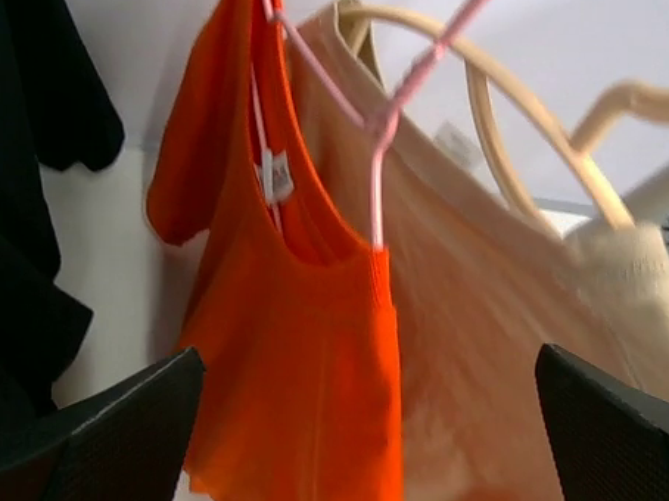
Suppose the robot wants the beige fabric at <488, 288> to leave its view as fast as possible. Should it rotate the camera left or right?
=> left
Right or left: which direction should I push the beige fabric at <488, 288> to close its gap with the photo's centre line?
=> left
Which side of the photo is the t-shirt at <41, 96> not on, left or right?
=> right
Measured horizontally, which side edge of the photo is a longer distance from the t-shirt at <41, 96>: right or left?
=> right
